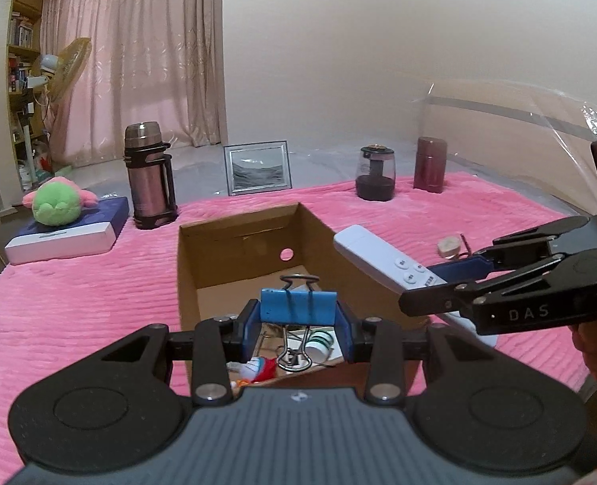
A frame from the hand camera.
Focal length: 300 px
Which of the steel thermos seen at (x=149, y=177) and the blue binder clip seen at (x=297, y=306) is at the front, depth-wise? blue binder clip
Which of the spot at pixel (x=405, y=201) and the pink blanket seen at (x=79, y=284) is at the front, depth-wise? pink blanket seen at (x=79, y=284)
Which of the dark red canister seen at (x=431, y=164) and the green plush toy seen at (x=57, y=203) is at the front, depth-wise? green plush toy
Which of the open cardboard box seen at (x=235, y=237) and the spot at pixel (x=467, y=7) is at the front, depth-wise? open cardboard box seen at (x=235, y=237)
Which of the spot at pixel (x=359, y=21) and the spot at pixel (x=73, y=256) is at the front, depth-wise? spot at pixel (x=73, y=256)
